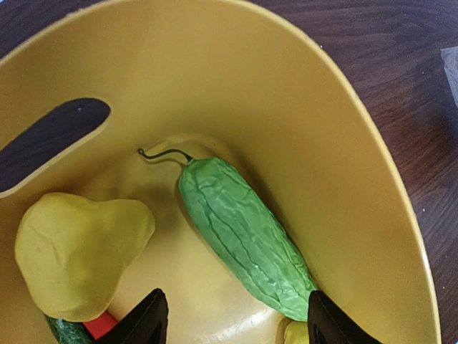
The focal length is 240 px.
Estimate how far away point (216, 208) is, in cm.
12.3
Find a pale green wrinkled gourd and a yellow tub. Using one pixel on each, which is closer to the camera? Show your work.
Pale green wrinkled gourd: pixel (243, 229), depth ≈ 12.4 cm
Yellow tub: pixel (250, 86), depth ≈ 7.8 cm
Depths: 7.8 < 12.4
Closer: yellow tub
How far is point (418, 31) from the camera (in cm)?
21.5
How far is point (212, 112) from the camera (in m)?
0.113
